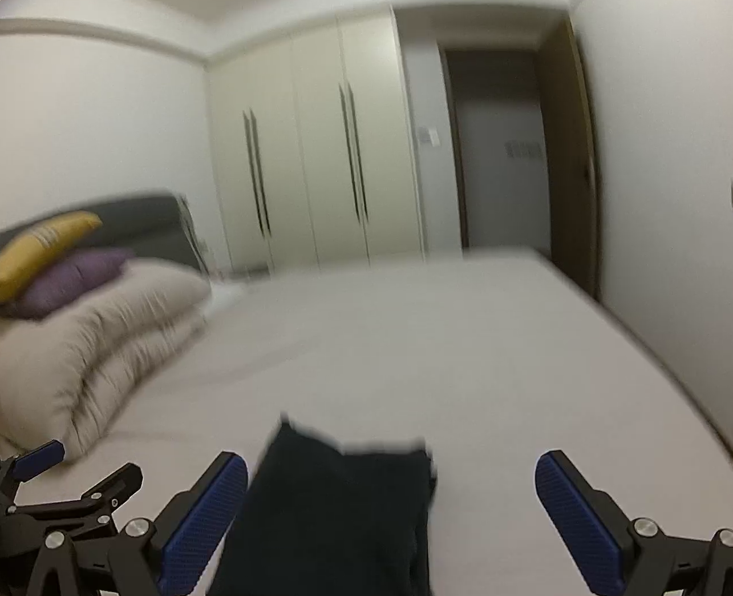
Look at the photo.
Is pixel (128, 181) in front of pixel (235, 306), as seen from the camera? (yes/no) -> No.
Which is more close to camera, pixel (646, 140) or pixel (114, 317)? -> Pixel (114, 317) is nearer.
Report the depth value at pixel (169, 321). [meters] -> Approximately 1.01 m.
What distance is pixel (322, 413) from the camera at (meters)? -> Around 0.60 m.
Depth reading at pixel (368, 63) (meters)? -> The depth is 2.15 m.
Any idea how far pixel (368, 63) is from pixel (114, 317) (meters)? -> Straight line: 2.34 m.
